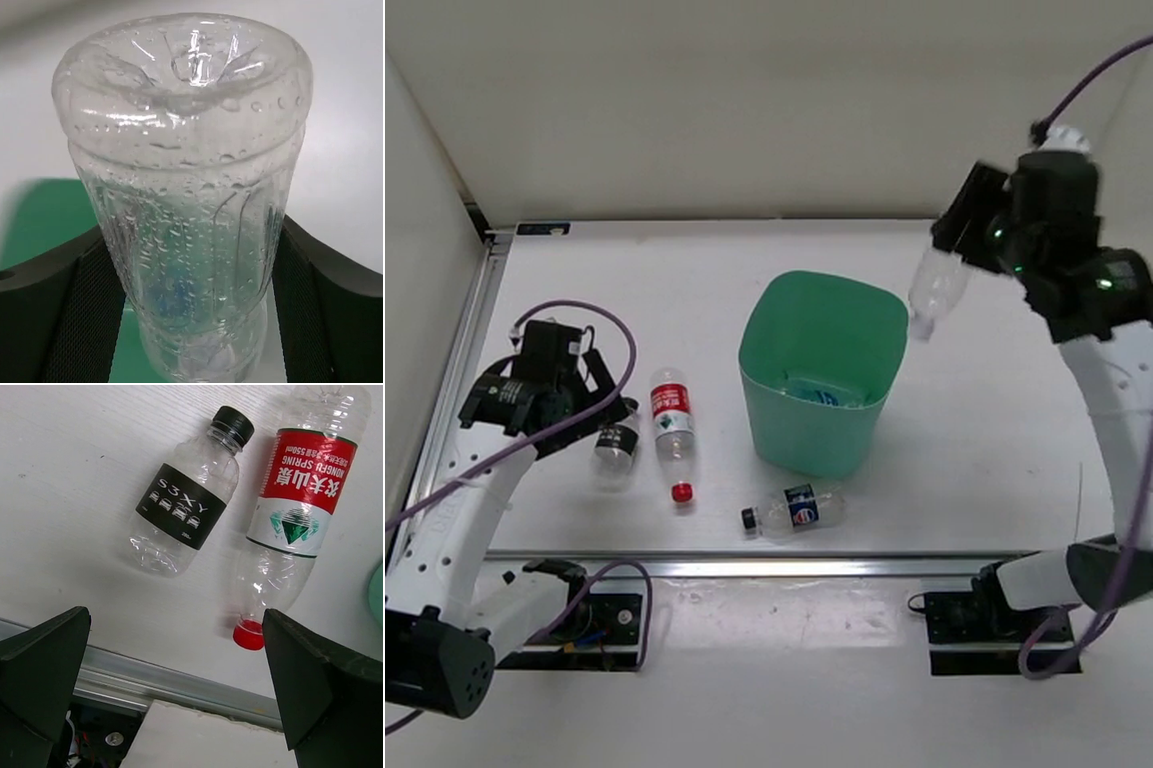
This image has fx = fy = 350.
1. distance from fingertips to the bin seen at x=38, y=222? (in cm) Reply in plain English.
The fingertips are 25.4 cm from the bin seen at x=38, y=222.
